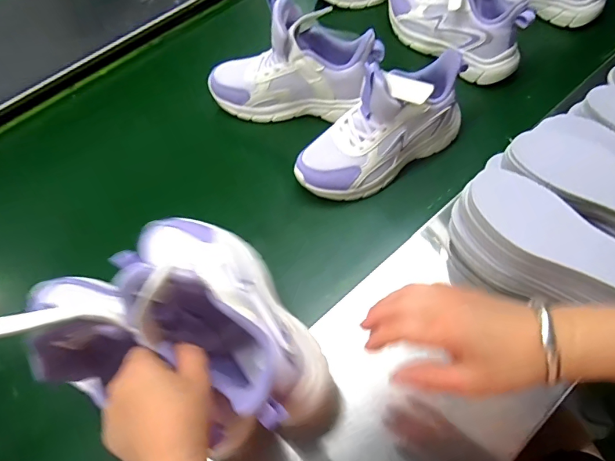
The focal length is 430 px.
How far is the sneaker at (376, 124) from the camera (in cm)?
52.7
